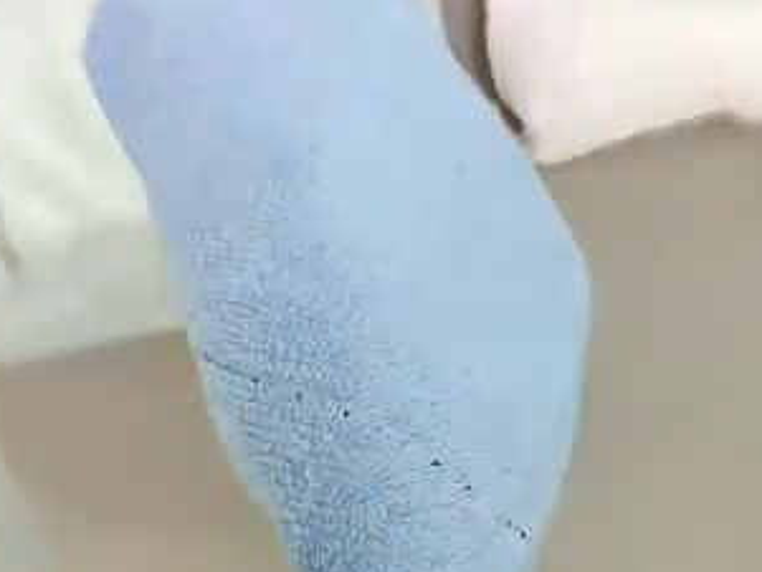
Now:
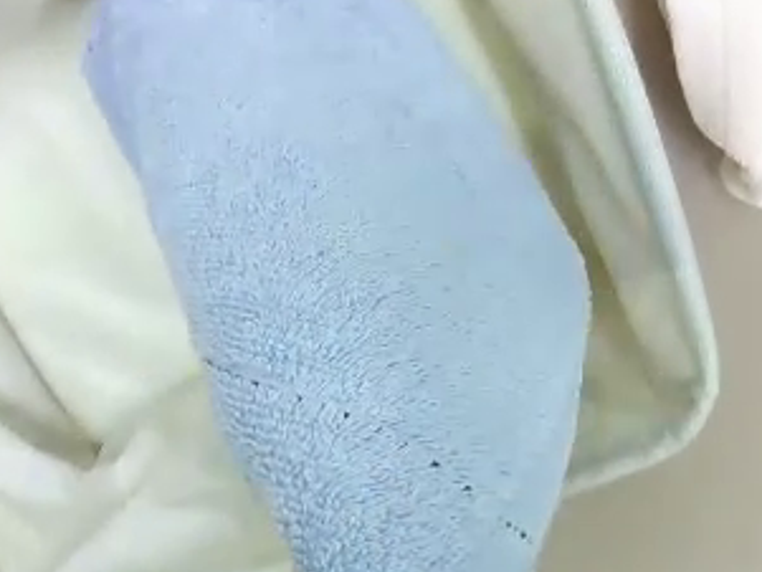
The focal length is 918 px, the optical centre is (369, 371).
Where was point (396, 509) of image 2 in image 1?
moved
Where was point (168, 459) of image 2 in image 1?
[83, 271]
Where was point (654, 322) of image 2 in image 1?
hidden
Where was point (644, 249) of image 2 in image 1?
hidden
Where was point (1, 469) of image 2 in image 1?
out of view
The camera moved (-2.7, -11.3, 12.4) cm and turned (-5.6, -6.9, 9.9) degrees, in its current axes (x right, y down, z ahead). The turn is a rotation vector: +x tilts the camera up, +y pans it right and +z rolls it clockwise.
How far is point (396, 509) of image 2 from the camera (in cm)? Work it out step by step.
In image 1: it moved, so can't triangulate
Estimated depth ≈ 13.0 cm
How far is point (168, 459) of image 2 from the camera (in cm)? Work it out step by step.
In image 1: (83, 271)
Lens distortion: too large to triangulate
Estimated depth ≈ 35.8 cm
